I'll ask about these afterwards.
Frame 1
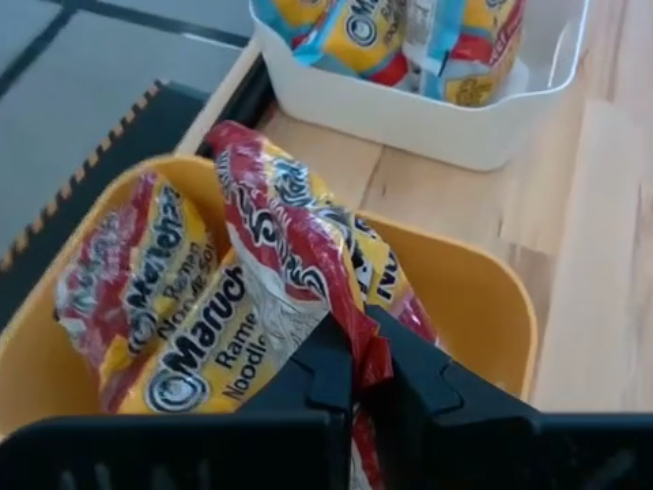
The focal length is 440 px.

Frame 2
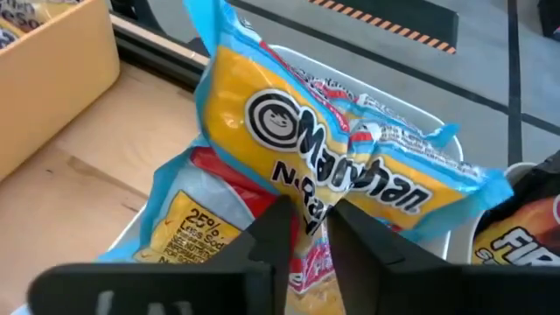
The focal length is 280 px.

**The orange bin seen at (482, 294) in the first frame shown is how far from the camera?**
Estimated at 8.1 inches.

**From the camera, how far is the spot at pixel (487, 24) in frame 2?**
Around 78.6 inches.

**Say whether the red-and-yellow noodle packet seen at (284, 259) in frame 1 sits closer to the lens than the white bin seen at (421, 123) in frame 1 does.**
Yes.

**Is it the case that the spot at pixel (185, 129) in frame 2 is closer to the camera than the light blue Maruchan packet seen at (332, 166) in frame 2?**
No.

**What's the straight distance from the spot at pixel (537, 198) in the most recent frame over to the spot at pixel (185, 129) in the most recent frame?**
Around 9.2 inches.

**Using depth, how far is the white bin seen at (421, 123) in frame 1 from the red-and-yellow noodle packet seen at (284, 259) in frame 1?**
Roughly 8.3 inches in a straight line.

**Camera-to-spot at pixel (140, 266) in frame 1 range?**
7.5 inches from the camera.

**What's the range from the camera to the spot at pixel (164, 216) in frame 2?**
Looks like 4.2 inches.

